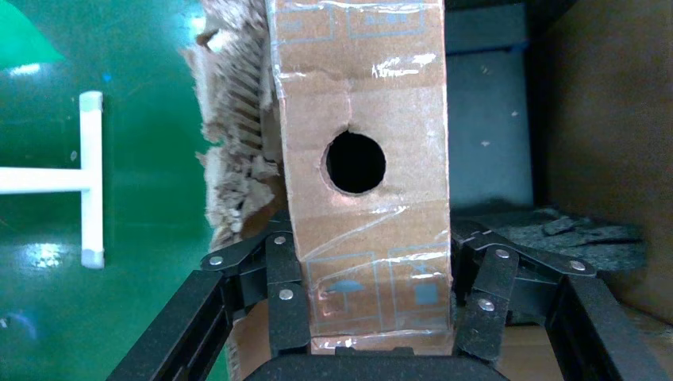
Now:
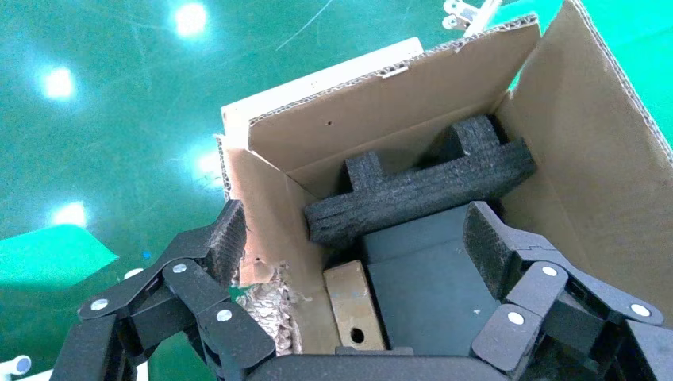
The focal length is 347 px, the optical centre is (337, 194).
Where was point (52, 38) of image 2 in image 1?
out of view
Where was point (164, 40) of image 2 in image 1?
out of view
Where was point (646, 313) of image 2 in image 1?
on the gripper
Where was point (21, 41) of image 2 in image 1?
out of view
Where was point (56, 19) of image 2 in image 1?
out of view
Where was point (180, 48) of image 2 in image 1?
out of view
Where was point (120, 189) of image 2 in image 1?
out of view
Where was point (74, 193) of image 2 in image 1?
out of view
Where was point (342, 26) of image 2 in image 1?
out of view
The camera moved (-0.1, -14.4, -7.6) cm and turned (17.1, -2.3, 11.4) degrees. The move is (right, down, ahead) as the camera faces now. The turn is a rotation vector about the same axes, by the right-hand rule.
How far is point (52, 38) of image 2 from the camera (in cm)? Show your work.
Match in image 1: out of view, so can't triangulate
Depth ≈ 52.9 cm
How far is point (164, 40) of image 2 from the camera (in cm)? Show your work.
Match in image 1: out of view, so can't triangulate
Depth ≈ 49.9 cm
